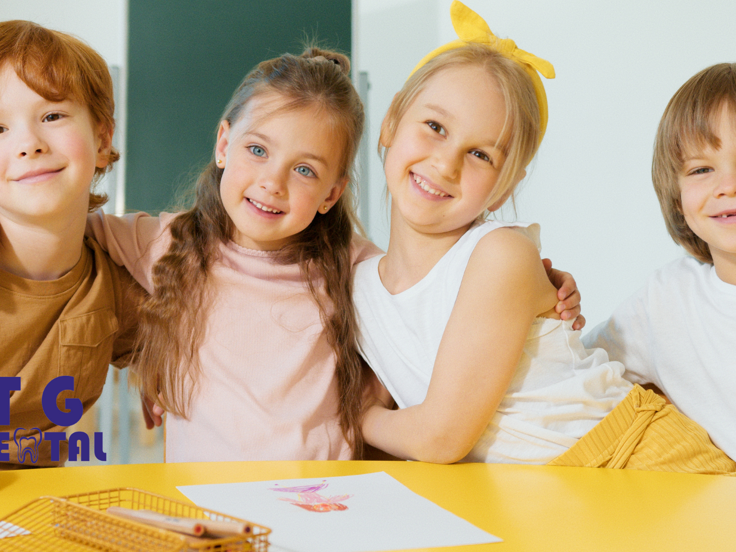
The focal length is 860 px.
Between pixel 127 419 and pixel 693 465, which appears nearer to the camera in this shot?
pixel 693 465

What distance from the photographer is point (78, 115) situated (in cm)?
114

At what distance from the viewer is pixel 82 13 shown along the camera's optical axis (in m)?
3.22

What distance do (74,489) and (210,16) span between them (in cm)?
186

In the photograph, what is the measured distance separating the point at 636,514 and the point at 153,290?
745 millimetres

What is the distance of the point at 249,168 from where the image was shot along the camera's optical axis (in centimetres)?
123

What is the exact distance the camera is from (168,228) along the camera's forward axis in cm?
129

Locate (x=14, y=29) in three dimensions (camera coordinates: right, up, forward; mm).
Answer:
(-467, 325, 1142)

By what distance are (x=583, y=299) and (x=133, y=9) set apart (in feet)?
5.28

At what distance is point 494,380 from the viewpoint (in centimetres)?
105

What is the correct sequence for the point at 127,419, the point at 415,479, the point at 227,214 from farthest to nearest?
the point at 127,419, the point at 227,214, the point at 415,479

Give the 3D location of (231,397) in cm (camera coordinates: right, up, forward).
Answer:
(-19, -17, 120)

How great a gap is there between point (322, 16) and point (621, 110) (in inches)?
38.1

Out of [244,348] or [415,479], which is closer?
[415,479]

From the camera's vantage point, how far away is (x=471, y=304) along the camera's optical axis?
1.07m

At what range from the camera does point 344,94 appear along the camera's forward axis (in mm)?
1297

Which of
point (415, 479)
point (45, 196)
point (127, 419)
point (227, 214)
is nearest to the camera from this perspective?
point (415, 479)

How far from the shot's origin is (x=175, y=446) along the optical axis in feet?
4.02

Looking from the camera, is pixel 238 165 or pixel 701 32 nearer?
pixel 238 165

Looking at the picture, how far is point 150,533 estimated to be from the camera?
59cm

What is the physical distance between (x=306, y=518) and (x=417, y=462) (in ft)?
0.95

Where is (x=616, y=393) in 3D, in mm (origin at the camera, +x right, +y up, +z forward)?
(343, -162, 1183)

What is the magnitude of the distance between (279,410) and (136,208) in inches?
52.9
